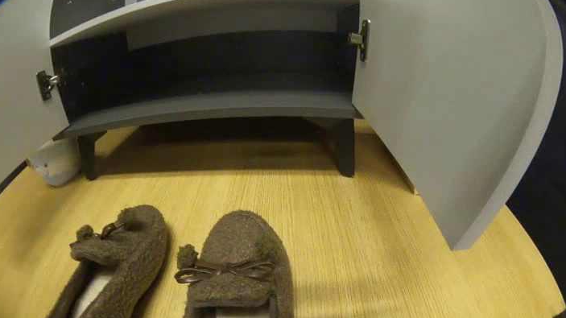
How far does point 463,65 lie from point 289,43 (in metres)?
0.51

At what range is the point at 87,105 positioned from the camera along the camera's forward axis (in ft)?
1.28

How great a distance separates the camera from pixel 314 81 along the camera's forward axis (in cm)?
46.5

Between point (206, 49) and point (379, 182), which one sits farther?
point (206, 49)

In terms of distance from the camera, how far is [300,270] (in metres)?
0.26

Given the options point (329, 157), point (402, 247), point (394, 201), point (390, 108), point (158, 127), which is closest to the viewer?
point (390, 108)

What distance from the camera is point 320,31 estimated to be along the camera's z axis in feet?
1.77

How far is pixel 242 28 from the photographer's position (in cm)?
52.7

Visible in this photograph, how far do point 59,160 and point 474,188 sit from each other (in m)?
0.59

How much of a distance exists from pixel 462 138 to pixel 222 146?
1.408ft

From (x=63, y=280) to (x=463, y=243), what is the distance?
0.43m

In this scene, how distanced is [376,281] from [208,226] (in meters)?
0.22

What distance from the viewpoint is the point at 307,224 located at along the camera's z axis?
0.32m

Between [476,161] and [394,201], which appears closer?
[476,161]

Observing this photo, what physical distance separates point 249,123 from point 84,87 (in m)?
0.37

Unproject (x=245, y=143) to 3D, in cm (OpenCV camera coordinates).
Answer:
(-7.3, -3.5, 50.3)

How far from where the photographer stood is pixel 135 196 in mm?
360

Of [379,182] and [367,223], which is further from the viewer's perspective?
[379,182]

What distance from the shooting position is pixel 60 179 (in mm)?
377

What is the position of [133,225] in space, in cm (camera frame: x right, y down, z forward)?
(-16.6, 7.6, 24.1)

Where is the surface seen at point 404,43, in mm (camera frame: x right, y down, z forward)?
(102, -119, 185)

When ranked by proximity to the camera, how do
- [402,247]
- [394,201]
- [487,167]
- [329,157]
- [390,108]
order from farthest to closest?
[329,157]
[394,201]
[402,247]
[390,108]
[487,167]

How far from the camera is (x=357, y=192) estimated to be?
1.241ft
